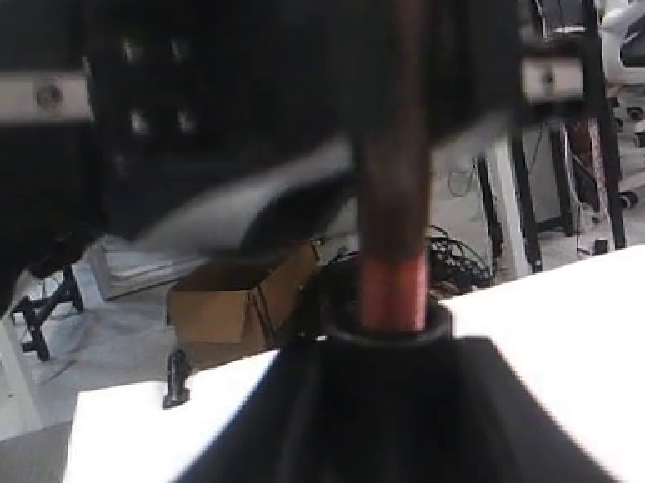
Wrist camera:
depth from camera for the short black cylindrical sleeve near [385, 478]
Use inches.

4.3 inches

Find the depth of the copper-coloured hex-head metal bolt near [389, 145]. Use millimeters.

92 millimeters

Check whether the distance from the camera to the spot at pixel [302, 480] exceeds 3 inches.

yes

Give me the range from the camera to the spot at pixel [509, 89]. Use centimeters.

9.5 centimeters

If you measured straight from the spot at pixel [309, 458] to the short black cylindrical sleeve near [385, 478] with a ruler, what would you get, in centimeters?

1.5 centimeters

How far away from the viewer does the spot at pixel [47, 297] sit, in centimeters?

276.9 centimeters

